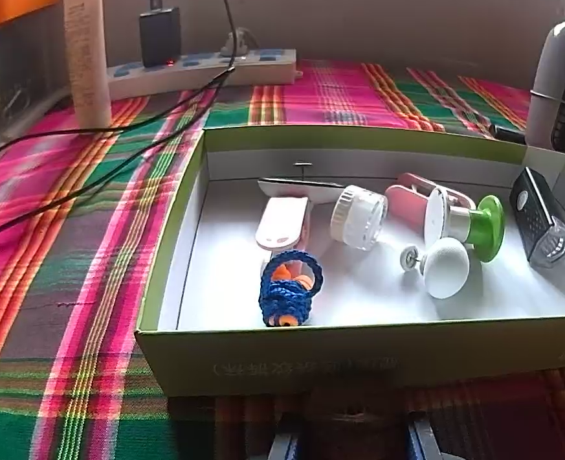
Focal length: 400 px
depth to the power strip @ (205, 69) - 39.8 cm
distance between the shallow green-and-white box @ (483, 352) and the power strip @ (205, 69) - 38.4 cm
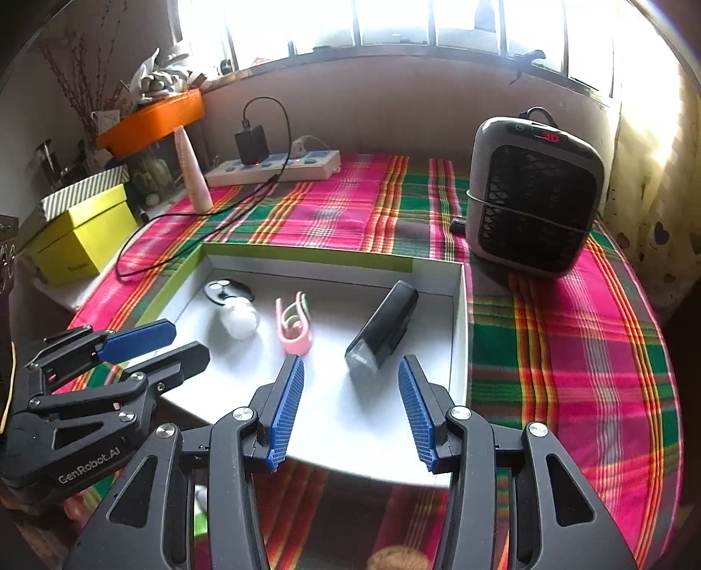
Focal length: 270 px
depth to the pink clip @ (295, 327) - 18.1 cm
distance between the pink clip @ (295, 327) and pixel (288, 479) - 10.1 cm
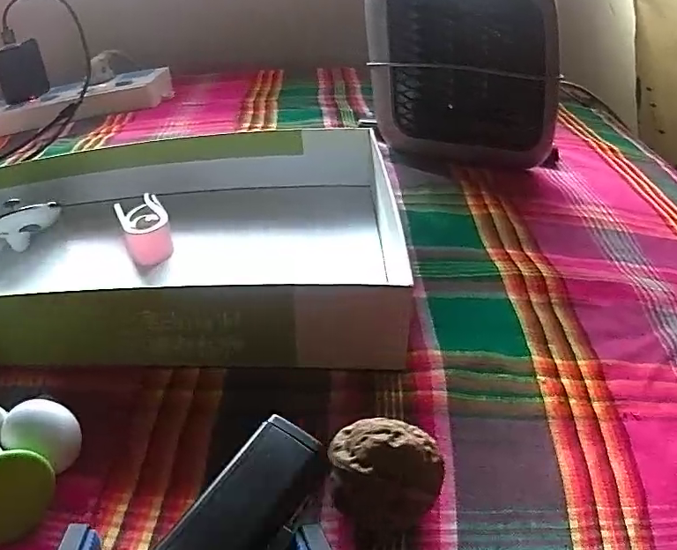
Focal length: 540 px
depth to the black tube @ (228, 548) - 9.6 cm
distance between the walnut @ (387, 469) and pixel (252, 460) - 3.7 cm
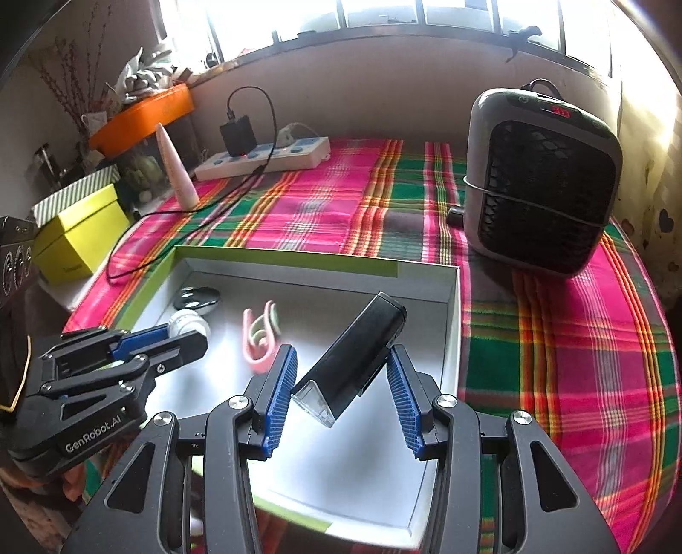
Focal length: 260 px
depth to the grey-and-black heater @ (541, 183) - 11.7 cm
distance between the grey-and-black heater @ (541, 183) and pixel (251, 184) - 34.9 cm
